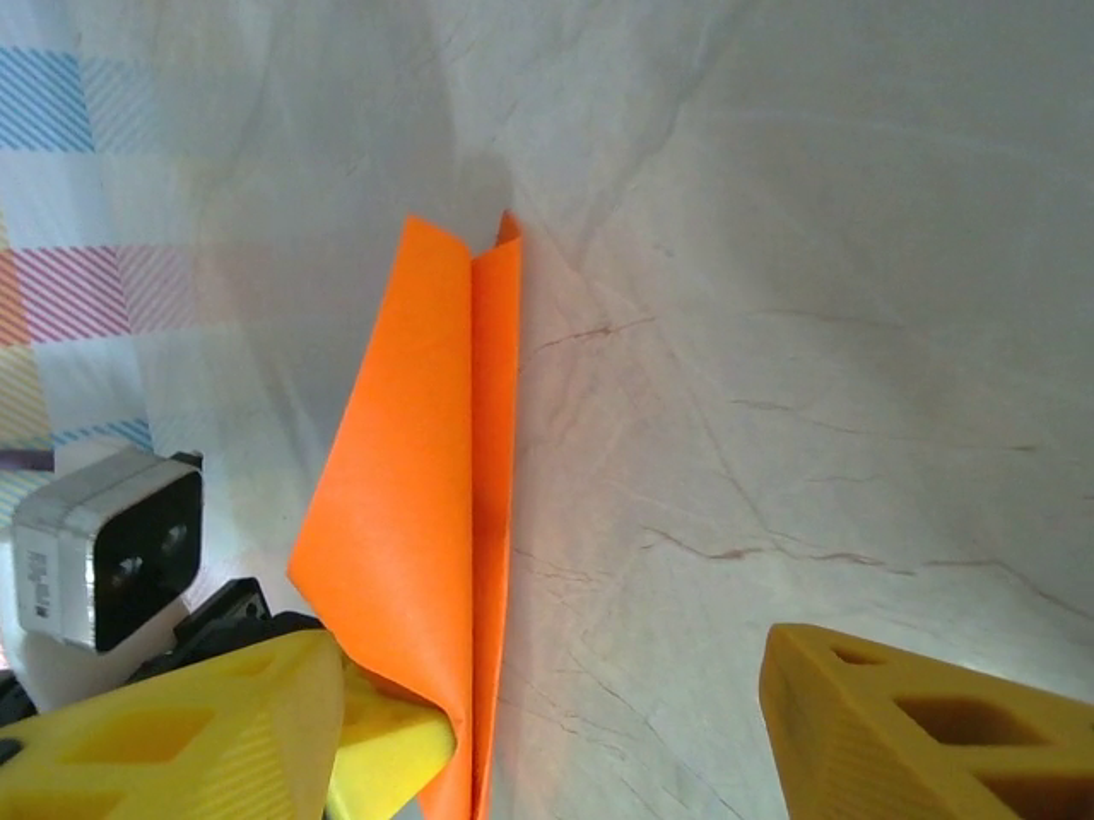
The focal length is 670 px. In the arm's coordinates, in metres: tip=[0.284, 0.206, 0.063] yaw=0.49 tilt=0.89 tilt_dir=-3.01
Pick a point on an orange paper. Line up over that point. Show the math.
Orange paper: at (400, 556)
Spot straight below the gripper: (761, 561)
Gap right in the image ~ -0.073 m
Gap up in the image ~ -0.012 m
Image right, in the arm's axes = (cos(yaw), sin(yaw)) = (cos(0.49), sin(0.49)) = (0.882, 0.471)
Image up, in the arm's axes = (-sin(yaw), cos(yaw)) = (-0.471, 0.882)
Move = gap right * image right + gap up * image up = -0.073 * (0.882, 0.471) + (-0.012) * (-0.471, 0.882) = (-0.059, -0.045) m
New position = tip + move = (0.284, 0.206) + (-0.059, -0.045) = (0.225, 0.161) m
Length of the move = sqrt((-0.059)**2 + (-0.045)**2) = 0.074 m
Lined up already (within 0.02 m)? 0.074 >= 0.02, so no
